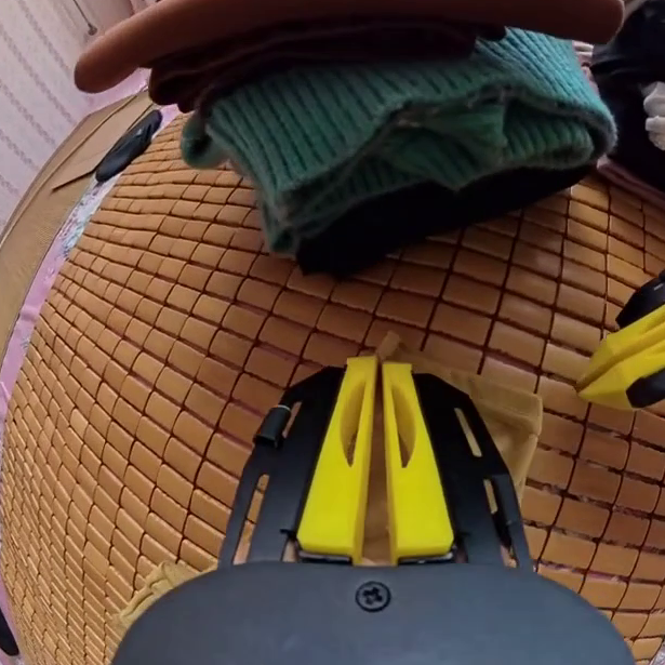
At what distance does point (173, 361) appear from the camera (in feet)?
0.930

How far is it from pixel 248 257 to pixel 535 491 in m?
0.322

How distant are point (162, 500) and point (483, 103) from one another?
0.376m

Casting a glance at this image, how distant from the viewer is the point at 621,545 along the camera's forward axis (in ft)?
0.386

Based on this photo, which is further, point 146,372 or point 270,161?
point 146,372

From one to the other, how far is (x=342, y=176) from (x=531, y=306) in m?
0.169

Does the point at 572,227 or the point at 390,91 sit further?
the point at 572,227

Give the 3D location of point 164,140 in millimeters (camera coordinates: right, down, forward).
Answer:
(-343, -378, 494)

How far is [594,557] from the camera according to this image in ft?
0.404

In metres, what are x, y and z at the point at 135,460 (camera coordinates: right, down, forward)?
(-0.204, 0.121, 0.259)

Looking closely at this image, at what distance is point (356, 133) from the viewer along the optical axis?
0.132 meters

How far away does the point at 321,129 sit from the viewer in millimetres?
140

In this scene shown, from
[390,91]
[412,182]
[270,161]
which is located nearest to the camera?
[390,91]

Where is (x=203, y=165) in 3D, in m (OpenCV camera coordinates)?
(-0.114, -0.142, 0.231)

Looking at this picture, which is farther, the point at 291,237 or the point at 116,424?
the point at 116,424

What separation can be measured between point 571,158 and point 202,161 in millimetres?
271

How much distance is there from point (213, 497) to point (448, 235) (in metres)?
0.302

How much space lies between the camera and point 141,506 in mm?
242

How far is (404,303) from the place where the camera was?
23.4 cm

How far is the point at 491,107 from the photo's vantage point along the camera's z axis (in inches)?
4.46

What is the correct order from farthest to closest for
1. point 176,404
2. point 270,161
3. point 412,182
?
point 176,404 → point 412,182 → point 270,161

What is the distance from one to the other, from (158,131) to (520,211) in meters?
0.710

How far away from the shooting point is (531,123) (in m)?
0.119
